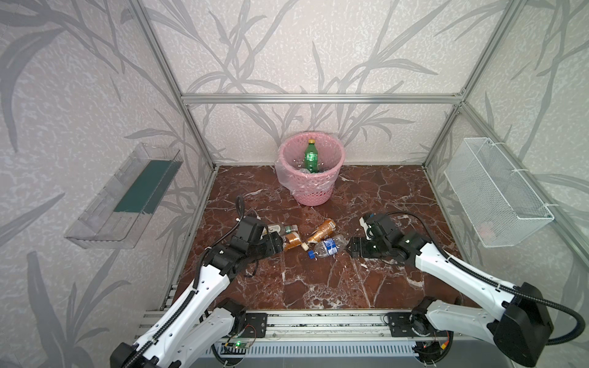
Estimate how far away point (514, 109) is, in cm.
76.0
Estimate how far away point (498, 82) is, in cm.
81.8
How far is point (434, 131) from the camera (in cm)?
113.0
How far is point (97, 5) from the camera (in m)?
0.610
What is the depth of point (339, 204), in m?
1.077
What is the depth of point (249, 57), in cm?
86.6
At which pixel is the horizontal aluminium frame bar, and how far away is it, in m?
(437, 98), 0.961 m
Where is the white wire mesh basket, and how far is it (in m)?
(501, 214), 0.782 m
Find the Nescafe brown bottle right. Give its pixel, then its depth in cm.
(325, 230), 93.0 cm
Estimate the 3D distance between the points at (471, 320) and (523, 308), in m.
0.107
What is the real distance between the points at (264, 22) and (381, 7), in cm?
39.6
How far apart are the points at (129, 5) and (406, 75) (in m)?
0.992
